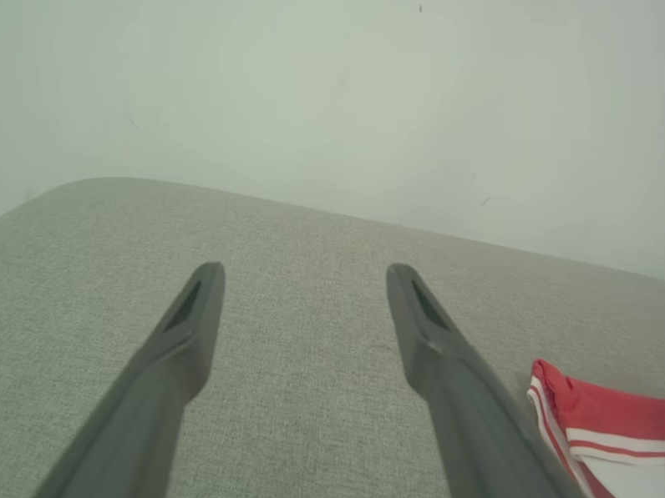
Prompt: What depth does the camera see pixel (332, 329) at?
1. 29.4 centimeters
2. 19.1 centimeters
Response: 1. 29.4 centimeters

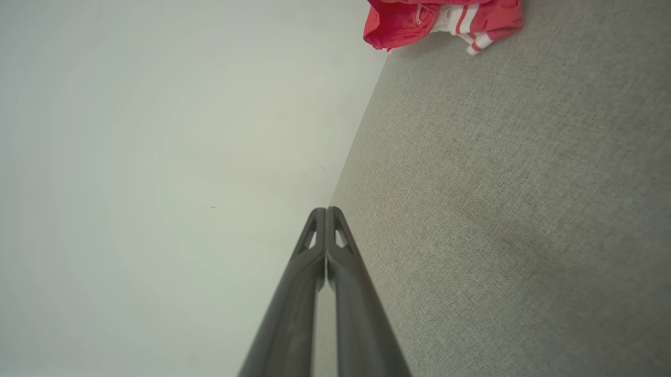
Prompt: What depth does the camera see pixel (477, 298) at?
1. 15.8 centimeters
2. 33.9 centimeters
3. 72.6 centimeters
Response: 1. 15.8 centimeters

